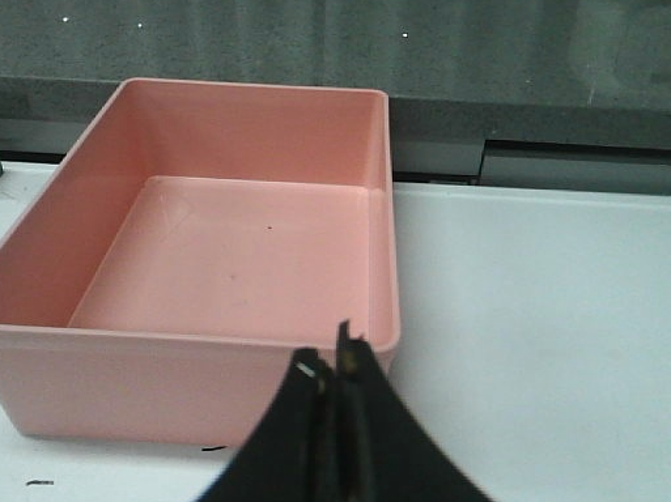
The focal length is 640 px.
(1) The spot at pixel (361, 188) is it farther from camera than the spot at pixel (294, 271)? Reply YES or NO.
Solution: YES
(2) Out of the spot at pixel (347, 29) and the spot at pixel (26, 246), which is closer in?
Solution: the spot at pixel (26, 246)
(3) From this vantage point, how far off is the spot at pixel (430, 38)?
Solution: 716mm
